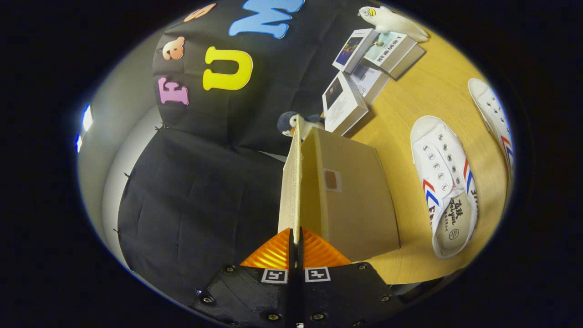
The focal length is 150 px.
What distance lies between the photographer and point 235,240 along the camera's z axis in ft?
2.432

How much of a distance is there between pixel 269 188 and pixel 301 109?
64.4 cm

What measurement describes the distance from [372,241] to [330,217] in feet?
0.287

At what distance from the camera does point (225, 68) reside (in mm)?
558

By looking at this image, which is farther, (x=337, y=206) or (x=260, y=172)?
(x=260, y=172)

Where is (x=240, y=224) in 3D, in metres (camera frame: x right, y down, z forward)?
(-0.343, 0.386, 0.814)

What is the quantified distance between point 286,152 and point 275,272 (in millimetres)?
1160

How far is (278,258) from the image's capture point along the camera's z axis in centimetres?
8.6

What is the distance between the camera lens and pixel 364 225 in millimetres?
192

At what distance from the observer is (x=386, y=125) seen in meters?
0.305

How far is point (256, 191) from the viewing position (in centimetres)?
98.6

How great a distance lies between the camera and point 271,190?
1.030 m

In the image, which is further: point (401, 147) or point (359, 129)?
point (359, 129)

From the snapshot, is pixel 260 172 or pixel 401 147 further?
pixel 260 172

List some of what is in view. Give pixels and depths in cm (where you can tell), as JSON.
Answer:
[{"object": "white shoe", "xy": [444, 181]}, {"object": "beige cardboard storage box", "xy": [360, 200], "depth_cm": 21.5}, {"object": "white plush toy", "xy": [394, 22]}, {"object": "wooden table", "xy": [427, 91]}, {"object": "small penguin plush", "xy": [291, 123], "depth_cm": 49.9}]

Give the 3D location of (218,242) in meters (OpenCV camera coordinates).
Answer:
(-0.451, 0.482, 0.689)

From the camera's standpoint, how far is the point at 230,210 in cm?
83.9

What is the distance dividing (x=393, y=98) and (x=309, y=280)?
0.422 m
